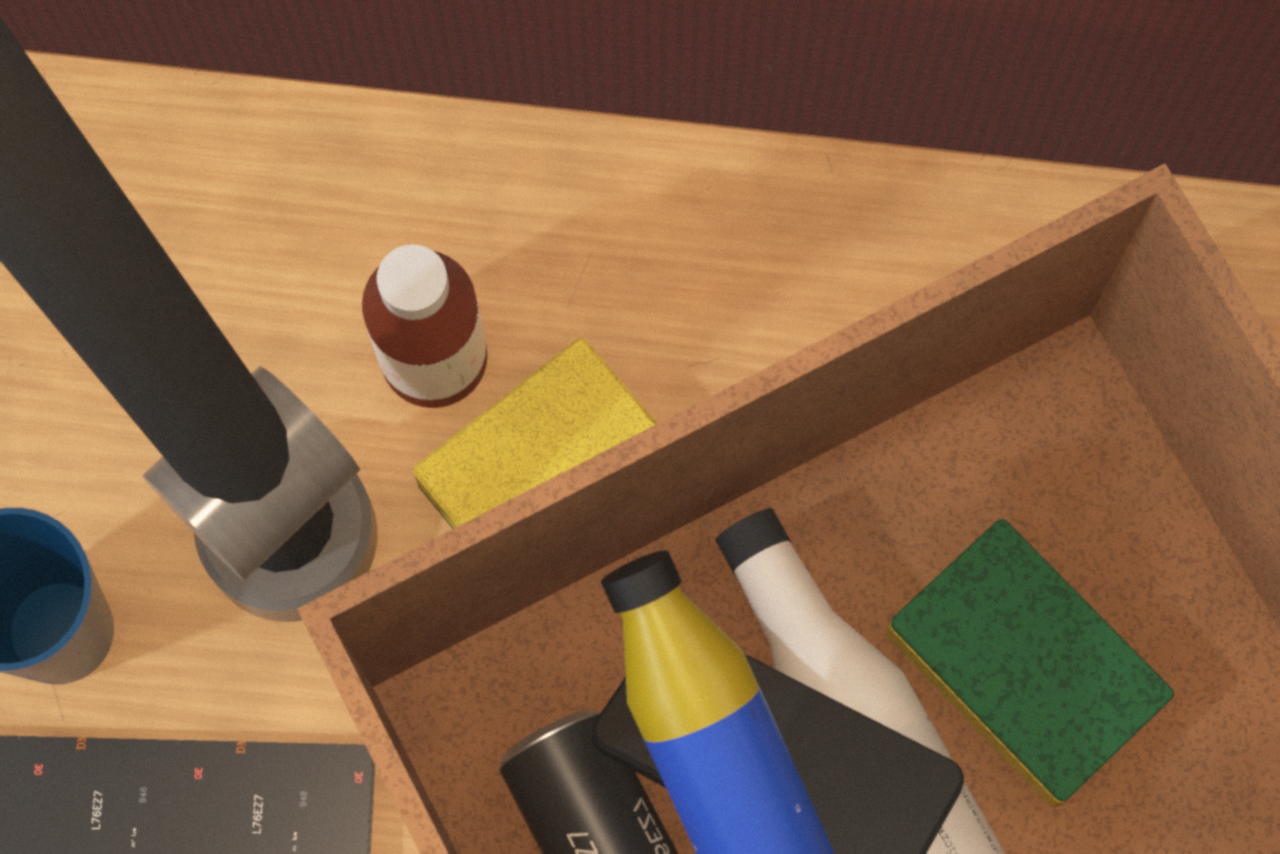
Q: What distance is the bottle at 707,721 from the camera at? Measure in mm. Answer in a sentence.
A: Measured from the camera, the bottle at 707,721 is 1005 millimeters away.
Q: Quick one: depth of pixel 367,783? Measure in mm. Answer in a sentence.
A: From the viewpoint of this photo, pixel 367,783 is 1148 millimeters away.
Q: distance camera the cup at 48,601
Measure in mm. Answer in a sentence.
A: The distance between the camera and the cup at 48,601 comes out to 1182 millimeters.
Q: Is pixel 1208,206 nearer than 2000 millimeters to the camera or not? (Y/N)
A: Y
